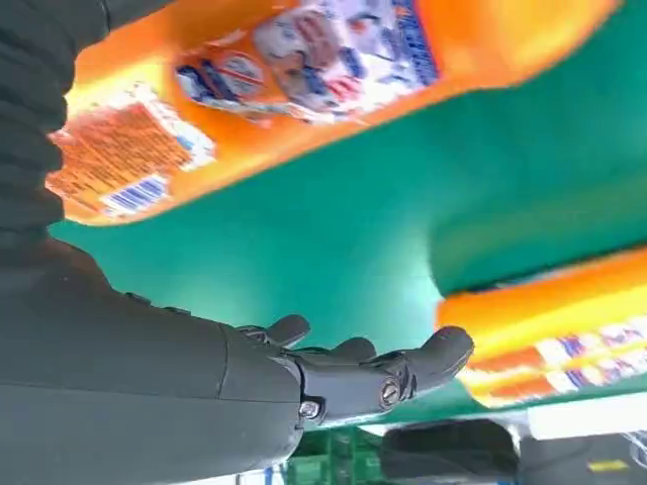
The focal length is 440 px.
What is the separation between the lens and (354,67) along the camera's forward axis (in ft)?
0.484

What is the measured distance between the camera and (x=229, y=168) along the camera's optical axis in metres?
0.188

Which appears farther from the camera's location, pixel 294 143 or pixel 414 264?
pixel 414 264

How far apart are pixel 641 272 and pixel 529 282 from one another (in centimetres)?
8.0

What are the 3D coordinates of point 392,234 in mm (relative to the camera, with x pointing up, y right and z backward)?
(6, 51, -319)

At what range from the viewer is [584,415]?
2.246 feet

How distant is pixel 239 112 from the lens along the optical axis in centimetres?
16.3

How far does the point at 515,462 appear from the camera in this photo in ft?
2.747

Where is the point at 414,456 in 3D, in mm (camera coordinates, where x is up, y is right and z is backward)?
(-421, 181, -842)

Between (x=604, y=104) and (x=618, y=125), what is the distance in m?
0.020

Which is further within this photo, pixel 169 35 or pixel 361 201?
pixel 361 201

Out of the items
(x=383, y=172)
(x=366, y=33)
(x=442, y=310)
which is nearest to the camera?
(x=366, y=33)

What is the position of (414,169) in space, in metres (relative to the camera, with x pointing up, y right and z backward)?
(0.045, 0.056, -0.264)

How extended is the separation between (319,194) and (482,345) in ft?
0.617

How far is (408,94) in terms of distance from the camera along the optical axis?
6.21 inches

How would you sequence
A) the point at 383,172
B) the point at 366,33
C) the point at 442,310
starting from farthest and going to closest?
the point at 442,310, the point at 383,172, the point at 366,33

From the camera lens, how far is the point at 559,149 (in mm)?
242

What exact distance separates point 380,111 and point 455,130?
0.295 feet

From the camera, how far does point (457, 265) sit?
0.347 meters

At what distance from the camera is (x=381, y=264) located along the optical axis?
351 mm

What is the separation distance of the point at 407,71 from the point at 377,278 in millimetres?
239

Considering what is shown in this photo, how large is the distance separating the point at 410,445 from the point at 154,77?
86.8 cm

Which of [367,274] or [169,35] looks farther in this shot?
[367,274]
